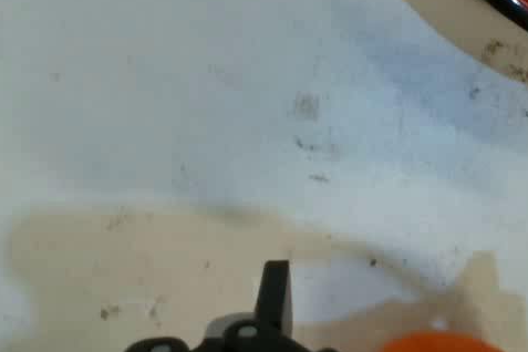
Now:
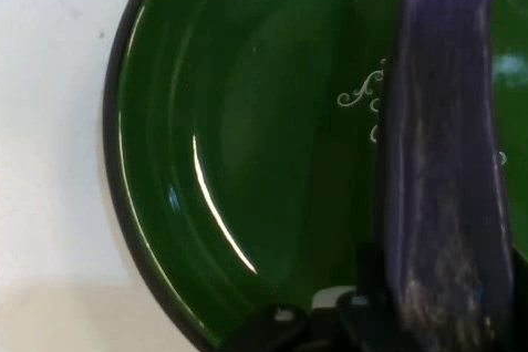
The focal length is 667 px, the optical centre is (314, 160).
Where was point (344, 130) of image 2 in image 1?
out of view
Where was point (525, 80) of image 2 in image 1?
out of view
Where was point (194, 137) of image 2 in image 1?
out of view
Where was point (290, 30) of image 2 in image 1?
out of view
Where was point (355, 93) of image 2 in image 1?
out of view
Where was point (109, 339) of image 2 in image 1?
out of view
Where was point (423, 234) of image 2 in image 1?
out of view
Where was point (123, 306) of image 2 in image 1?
out of view
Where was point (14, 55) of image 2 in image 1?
out of view
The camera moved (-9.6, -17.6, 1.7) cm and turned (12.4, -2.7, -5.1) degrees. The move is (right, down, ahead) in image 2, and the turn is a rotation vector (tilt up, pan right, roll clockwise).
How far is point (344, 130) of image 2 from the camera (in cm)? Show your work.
In image 1: out of view, so can't triangulate
Depth by eye ≈ 26.2 cm
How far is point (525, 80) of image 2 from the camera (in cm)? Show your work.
In image 1: out of view, so can't triangulate
Depth by eye ≈ 27.1 cm
